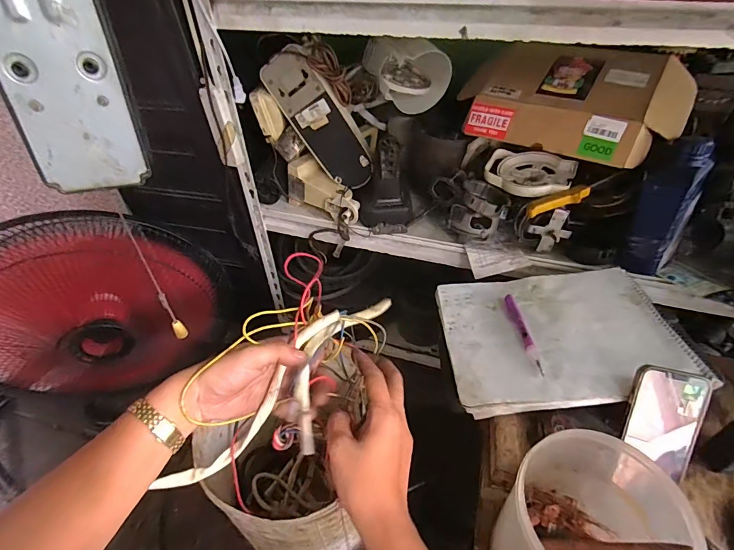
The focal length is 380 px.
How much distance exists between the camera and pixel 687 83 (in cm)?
62.5

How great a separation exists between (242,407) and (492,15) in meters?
0.54

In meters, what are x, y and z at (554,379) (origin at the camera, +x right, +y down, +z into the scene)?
(0.240, 0.135, 0.490)

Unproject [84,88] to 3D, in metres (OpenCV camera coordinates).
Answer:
(-0.226, -0.149, 0.306)

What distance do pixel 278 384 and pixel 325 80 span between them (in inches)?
21.10

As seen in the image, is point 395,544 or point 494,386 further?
point 494,386

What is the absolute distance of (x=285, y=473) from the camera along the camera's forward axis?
0.61m

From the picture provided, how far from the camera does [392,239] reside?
75.8 cm

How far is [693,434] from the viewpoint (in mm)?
451

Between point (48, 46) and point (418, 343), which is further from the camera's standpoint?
point (418, 343)

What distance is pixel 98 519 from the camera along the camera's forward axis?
0.29 metres

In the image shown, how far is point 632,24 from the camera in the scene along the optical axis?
0.44 m

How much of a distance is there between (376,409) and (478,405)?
20.4 centimetres

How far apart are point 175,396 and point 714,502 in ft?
2.08

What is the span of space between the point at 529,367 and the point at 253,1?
25.66 inches

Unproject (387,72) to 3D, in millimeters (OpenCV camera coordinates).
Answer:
(41, -410, 772)

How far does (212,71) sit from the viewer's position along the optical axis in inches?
24.85

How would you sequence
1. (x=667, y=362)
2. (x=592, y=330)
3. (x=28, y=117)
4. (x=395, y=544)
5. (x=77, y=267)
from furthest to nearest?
(x=77, y=267), (x=592, y=330), (x=667, y=362), (x=28, y=117), (x=395, y=544)

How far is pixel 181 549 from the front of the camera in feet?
2.36

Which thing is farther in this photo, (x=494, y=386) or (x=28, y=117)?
(x=494, y=386)

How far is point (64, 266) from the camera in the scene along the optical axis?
60.3 cm

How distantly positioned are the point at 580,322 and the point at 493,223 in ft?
0.72

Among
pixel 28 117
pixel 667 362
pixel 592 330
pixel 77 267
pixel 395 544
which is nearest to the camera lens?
pixel 395 544
